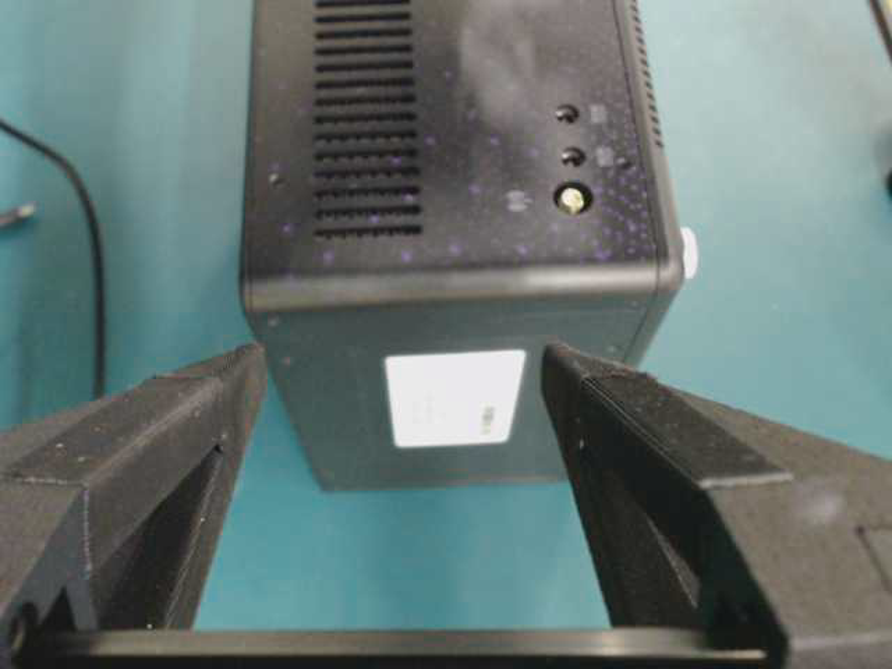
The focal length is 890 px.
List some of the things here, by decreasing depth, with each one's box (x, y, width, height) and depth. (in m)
1. black cable: [0, 118, 106, 281]; 0.501 m
2. black metal box: [243, 0, 440, 489]; 0.249 m

